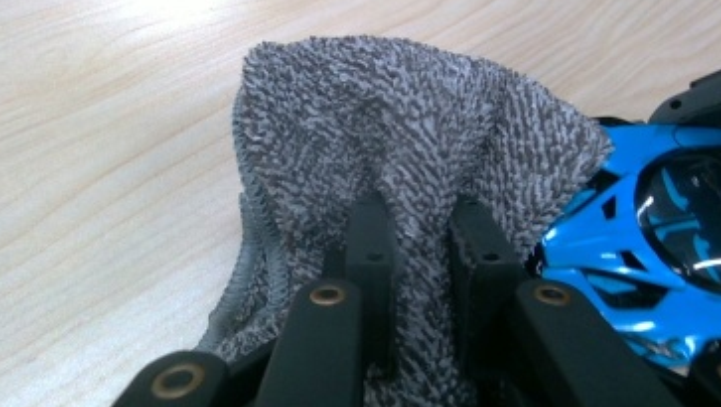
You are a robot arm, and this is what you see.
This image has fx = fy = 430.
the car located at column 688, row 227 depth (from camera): 0.111 m
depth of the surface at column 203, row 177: 0.172 m
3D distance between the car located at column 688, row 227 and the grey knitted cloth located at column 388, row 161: 0.084 m
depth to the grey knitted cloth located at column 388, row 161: 0.094 m
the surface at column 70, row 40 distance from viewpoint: 0.184 m
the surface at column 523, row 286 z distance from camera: 0.073 m
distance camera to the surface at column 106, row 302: 0.148 m
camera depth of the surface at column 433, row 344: 0.080 m
